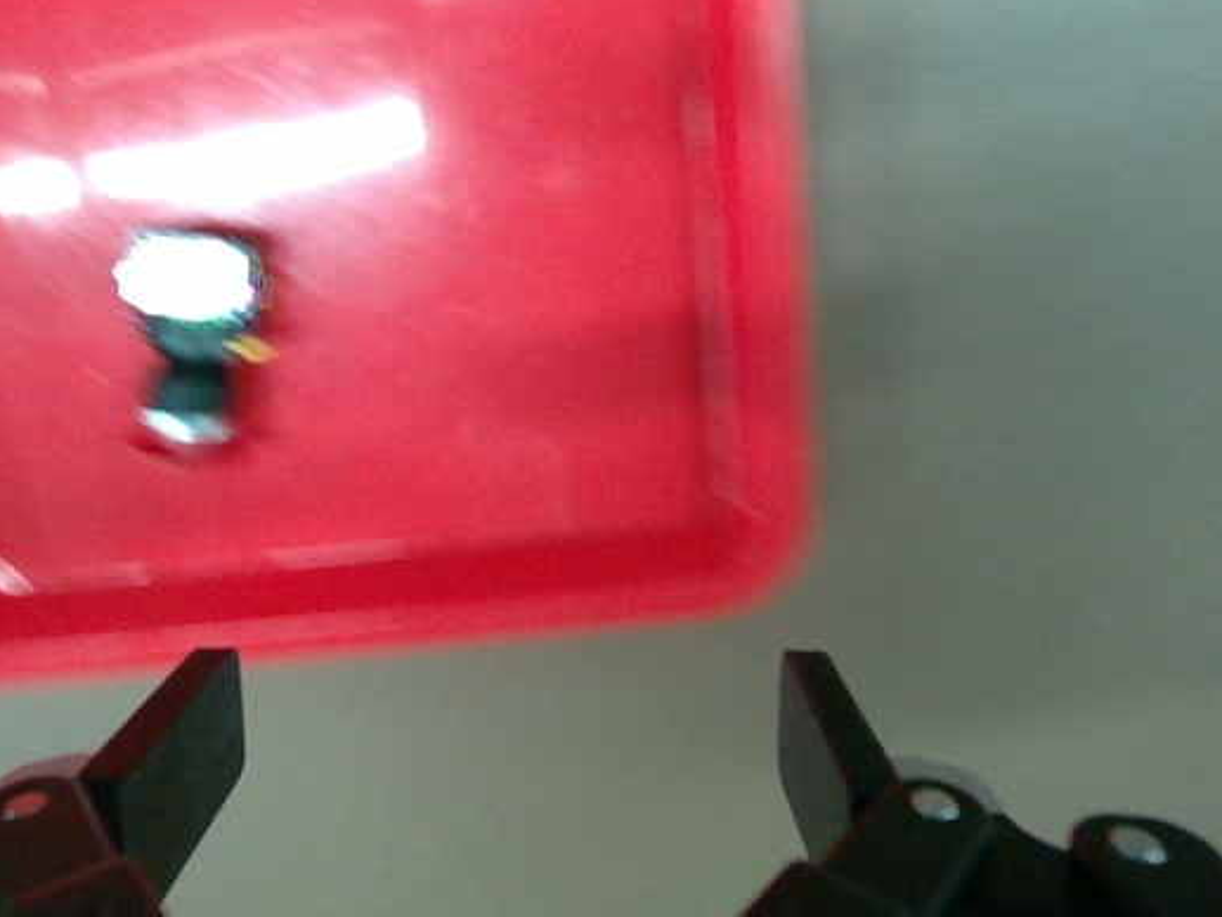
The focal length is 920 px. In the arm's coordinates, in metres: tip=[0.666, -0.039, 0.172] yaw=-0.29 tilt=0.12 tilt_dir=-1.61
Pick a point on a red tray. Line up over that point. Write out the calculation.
Red tray: pixel (464, 53)
Spot straight below the gripper: (527, 436)
Error right in the picture: about -0.017 m
Error up in the picture: about 0.134 m
Picture right, in the arm's axes = (cos(yaw), sin(yaw)) = (cos(-0.29), sin(-0.29)) = (0.958, -0.286)
Picture up, in the arm's axes = (-sin(yaw), cos(yaw)) = (0.286, 0.958)
Move = error right * picture right + error up * picture up = -0.017 * (0.958, -0.286) + 0.134 * (0.286, 0.958) = (0.022, 0.133) m
Target = tip + move = (0.666, -0.039) + (0.022, 0.133) = (0.688, 0.094) m
Length of the move = sqrt(0.022^2 + 0.133^2) = 0.135 m
Lined up already (within 0.02 m)? 0.135 >= 0.02, so no
